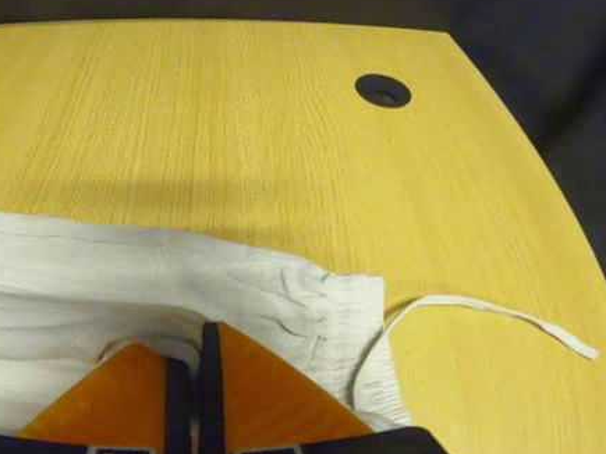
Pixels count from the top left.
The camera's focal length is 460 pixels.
deeper of the yellow wood-grain counter at (x=127, y=109) and the loose white drawstring at (x=447, y=301) - the yellow wood-grain counter
point (x=34, y=27) distance to camera - 37.5 centimetres
farther from viewpoint point (x=6, y=102) vs point (x=401, y=13) - point (x=401, y=13)
depth reading for point (x=266, y=87) - 37.8 centimetres
range the yellow wood-grain counter at (x=127, y=109) to the loose white drawstring at (x=447, y=301) - 29.2 centimetres
depth reading for point (x=138, y=13) - 39.7 centimetres
front-most of point (x=507, y=127), point (x=205, y=152) - point (x=205, y=152)
